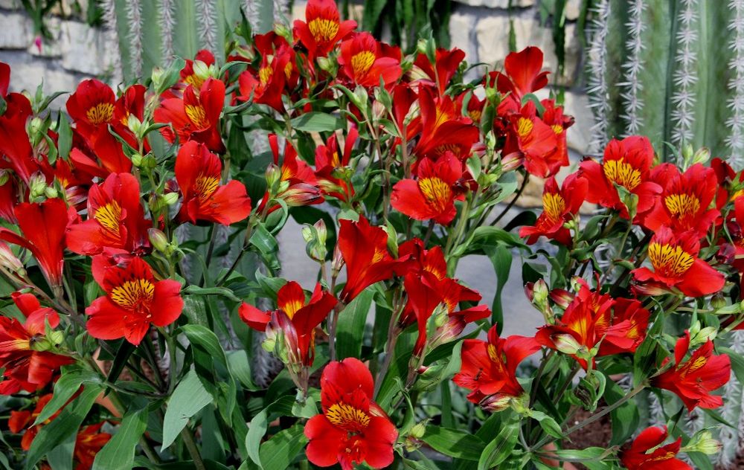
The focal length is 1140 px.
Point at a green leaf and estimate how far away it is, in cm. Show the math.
Position in the image: (184, 406)
Edges: (162, 448), (199, 378)
Apparent span = √((199 − 162)² + (448 − 378)²) = 79 px
Real span ≈ 5.5 cm
Distance = focal length × real span / apparent span = 1140 × 5.5 / 79 = 79.4 cm
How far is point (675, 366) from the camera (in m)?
0.786
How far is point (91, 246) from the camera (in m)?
0.776
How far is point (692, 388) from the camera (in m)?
0.793
